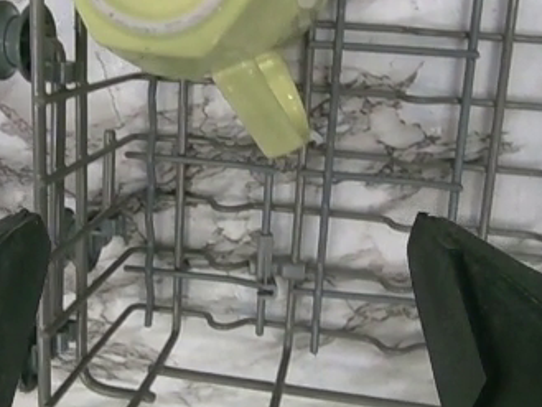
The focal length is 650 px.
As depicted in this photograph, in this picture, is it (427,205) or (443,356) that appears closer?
(443,356)

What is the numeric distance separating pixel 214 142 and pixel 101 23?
0.13 m

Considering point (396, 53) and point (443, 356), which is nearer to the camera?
point (443, 356)

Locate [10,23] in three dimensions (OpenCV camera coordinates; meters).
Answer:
(-0.092, -0.063, 0.221)

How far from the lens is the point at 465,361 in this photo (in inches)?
4.73

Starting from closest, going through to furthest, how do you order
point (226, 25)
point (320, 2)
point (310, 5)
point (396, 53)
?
point (226, 25), point (310, 5), point (320, 2), point (396, 53)

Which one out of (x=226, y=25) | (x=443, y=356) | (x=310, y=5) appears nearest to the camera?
(x=443, y=356)

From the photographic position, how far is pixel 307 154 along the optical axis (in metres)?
0.30

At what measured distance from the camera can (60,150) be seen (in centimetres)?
23.7

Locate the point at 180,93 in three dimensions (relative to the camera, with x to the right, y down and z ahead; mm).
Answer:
(-43, -52, 300)

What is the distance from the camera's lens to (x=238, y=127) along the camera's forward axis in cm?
30.4

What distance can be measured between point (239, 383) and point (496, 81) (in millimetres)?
183

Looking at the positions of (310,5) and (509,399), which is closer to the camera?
(509,399)

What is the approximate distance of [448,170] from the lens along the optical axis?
0.30m

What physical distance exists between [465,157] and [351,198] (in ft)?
0.18

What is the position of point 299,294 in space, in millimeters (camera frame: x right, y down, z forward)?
(14, 44, 324)

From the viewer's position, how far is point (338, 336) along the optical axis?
1.062 ft

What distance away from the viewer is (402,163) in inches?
11.80

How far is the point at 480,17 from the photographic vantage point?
270mm

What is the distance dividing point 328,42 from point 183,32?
118 mm

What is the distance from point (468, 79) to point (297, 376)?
17.2cm

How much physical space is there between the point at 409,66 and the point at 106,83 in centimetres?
13.3

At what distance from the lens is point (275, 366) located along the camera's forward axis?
0.34 metres
